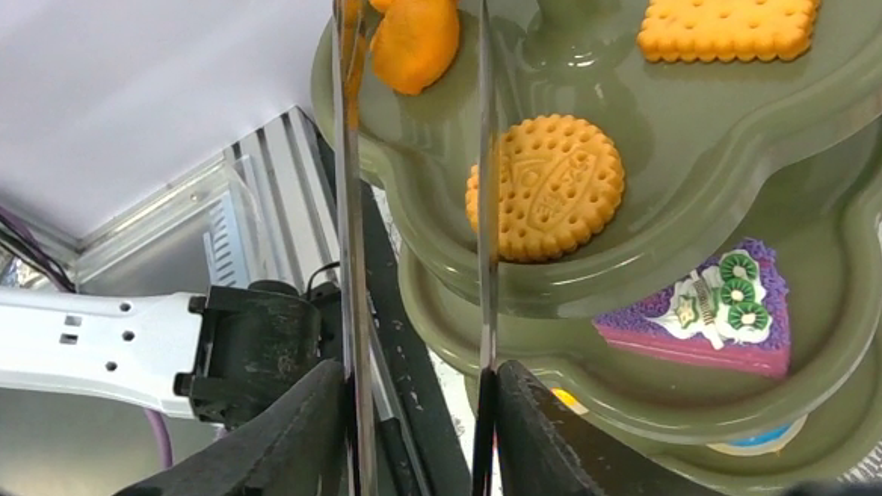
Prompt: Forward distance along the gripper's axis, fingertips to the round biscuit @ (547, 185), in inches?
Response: About 2.6 inches.

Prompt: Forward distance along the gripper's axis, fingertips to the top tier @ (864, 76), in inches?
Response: About 2.6 inches.

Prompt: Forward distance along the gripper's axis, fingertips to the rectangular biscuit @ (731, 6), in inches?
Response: About 4.1 inches.

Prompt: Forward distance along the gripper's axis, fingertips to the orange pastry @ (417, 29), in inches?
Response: About 5.5 inches.

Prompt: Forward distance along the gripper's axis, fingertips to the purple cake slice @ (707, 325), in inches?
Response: About 2.5 inches.

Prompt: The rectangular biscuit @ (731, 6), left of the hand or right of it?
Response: The answer is right.

